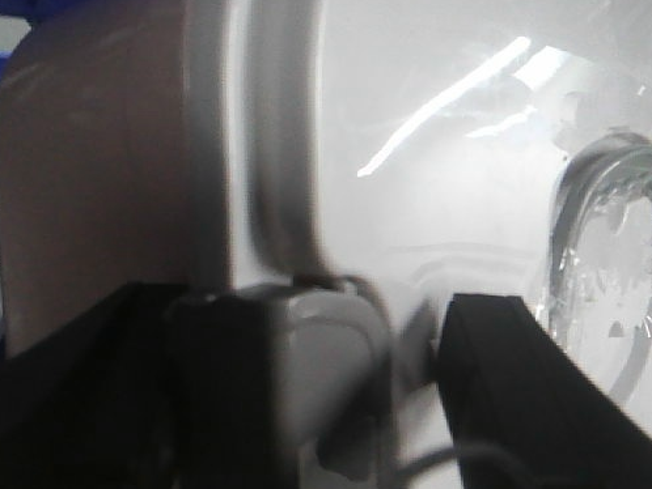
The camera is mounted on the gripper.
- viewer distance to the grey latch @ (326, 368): 0.10 meters
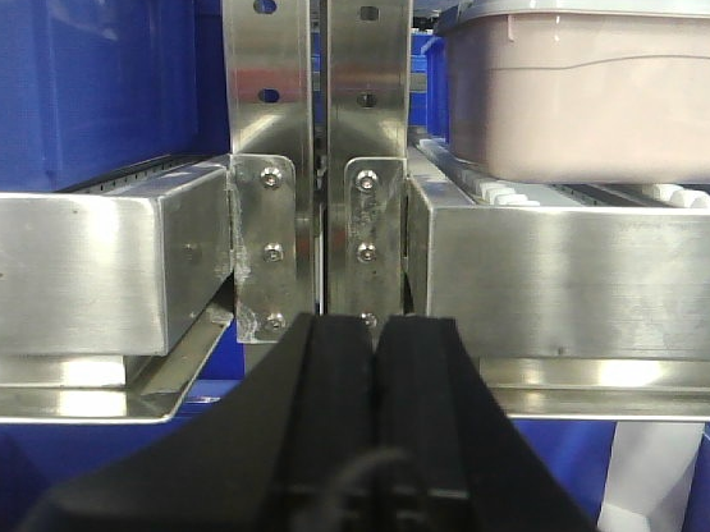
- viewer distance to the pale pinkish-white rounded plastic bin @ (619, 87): 0.46 meters
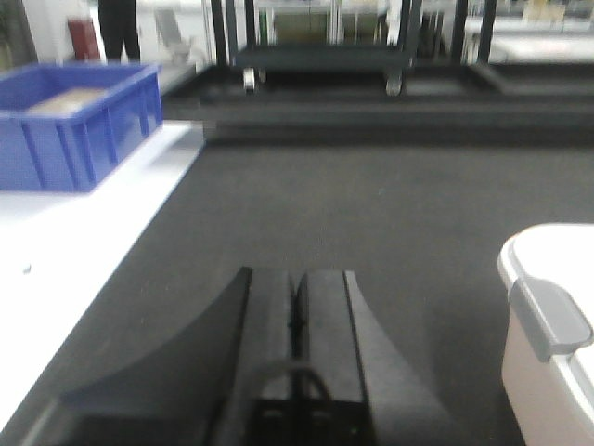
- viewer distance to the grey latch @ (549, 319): 0.28 meters
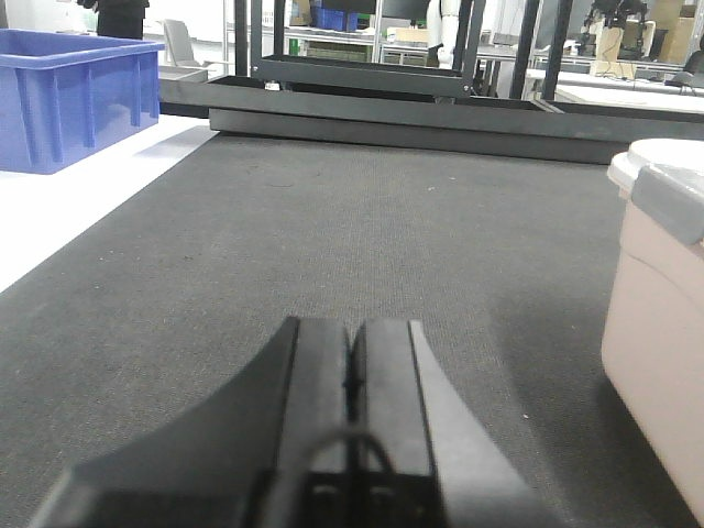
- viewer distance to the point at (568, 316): 0.43 meters
